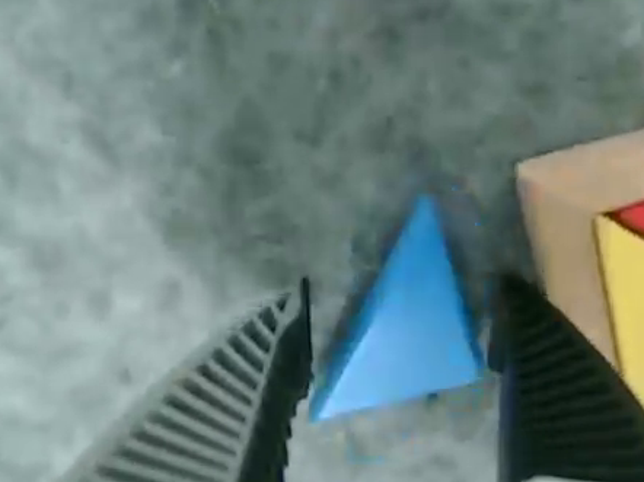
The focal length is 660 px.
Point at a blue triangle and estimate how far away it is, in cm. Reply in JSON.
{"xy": [405, 340], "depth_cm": 11.5}
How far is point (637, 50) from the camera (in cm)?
10.1
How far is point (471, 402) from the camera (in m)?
0.122
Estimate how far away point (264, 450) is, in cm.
9.2
